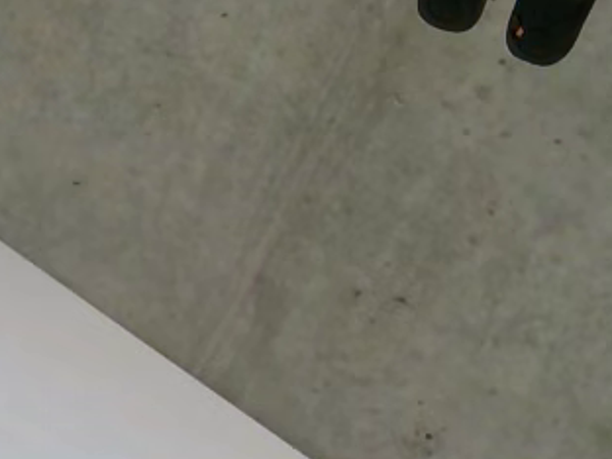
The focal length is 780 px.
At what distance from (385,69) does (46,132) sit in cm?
36.1

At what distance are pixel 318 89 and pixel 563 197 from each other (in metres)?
0.226

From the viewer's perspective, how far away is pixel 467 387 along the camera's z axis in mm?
664

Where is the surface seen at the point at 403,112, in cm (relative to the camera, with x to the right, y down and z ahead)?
(8.2, -10.0, 67.7)

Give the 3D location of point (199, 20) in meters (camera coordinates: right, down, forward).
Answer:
(-0.103, -0.201, 0.734)

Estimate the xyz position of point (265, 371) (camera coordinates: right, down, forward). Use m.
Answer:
(-0.038, 0.132, 0.721)

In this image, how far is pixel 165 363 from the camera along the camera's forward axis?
0.734 metres

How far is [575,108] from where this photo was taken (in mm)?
634

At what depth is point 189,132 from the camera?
0.740 metres

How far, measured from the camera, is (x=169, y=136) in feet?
2.451

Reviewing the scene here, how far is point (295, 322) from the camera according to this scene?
2.333 ft

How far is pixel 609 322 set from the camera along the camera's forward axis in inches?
24.81

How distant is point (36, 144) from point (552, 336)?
53.5 centimetres

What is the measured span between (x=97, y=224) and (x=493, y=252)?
15.18 inches

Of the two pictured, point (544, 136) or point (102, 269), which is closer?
point (544, 136)

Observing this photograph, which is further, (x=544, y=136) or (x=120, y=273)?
(x=120, y=273)

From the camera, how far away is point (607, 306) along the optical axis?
630 mm

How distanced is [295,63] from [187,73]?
110 mm

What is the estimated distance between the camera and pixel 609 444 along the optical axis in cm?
63.2

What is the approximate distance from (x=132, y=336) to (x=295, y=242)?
7.55 inches
